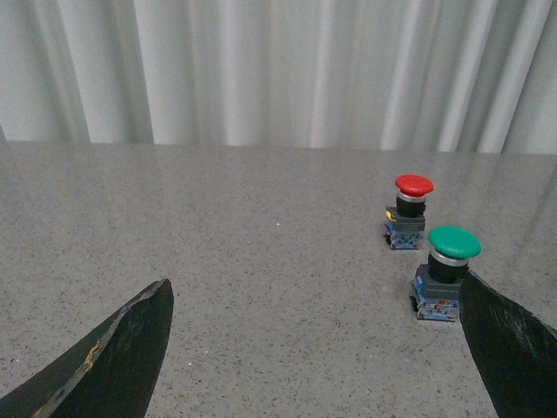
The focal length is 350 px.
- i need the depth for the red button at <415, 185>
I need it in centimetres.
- 34.3 centimetres.
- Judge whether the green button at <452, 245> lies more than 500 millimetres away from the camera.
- No.
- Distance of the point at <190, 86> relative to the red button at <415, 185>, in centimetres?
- 46.4 centimetres.
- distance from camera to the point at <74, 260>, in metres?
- 0.345 metres.
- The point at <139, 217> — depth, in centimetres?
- 42.1 centimetres.
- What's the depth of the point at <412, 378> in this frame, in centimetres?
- 23.9 centimetres.
